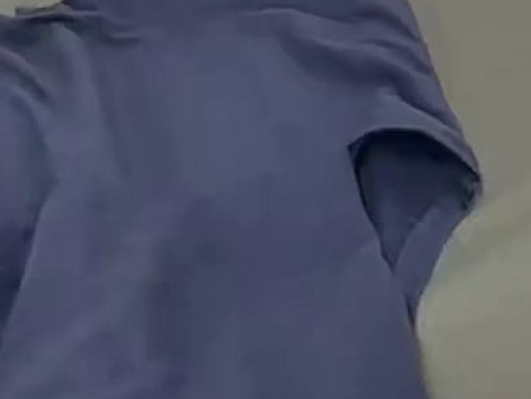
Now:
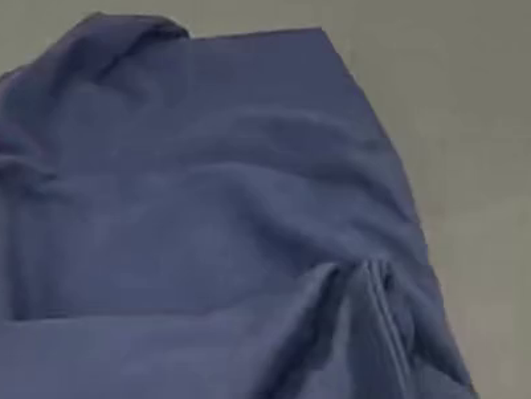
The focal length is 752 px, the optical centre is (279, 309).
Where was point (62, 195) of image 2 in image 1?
[136, 40]
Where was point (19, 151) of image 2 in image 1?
[98, 9]
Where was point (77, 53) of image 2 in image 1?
out of view
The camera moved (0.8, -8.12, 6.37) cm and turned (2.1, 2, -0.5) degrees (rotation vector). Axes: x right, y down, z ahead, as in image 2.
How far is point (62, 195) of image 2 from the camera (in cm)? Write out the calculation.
Match in image 1: (136, 40)
Lens distortion: too large to triangulate
Estimated depth ≈ 32.8 cm
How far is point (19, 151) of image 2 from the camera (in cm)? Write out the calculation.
Match in image 1: (98, 9)
Lens distortion: too large to triangulate
Estimated depth ≈ 34.6 cm
